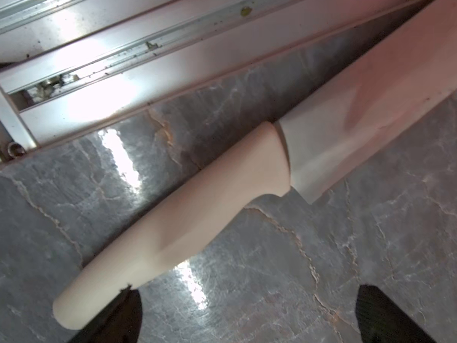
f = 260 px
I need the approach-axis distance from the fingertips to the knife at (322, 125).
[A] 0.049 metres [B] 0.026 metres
A
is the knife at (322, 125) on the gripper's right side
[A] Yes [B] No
A
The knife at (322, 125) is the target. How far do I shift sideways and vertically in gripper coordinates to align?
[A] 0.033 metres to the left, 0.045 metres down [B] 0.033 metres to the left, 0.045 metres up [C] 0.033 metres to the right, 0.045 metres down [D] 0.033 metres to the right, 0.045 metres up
D
